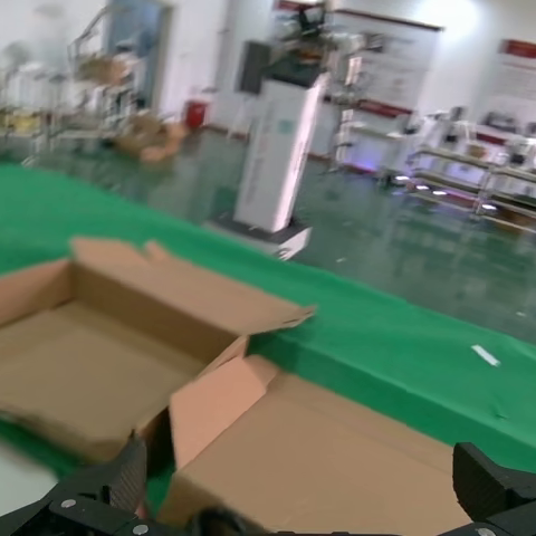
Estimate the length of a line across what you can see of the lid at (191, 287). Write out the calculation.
Real size ≈ 30.3 cm
Endpoints: (75, 239), (289, 327)
Apparent size = sqrt((289 - 75)^2 + (327 - 239)^2) = 231 px
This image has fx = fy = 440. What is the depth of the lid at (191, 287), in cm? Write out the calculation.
Depth = focal length * real size / apparent size = 440 * 30.3 / 231 = 57.7 cm
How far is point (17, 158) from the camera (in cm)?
368.3
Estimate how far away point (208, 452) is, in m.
0.339
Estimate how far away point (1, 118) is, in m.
3.802
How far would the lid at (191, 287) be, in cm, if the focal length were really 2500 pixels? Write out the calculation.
Depth = focal length * real size / apparent size = 2500 * 30.3 / 231 = 327.9 cm
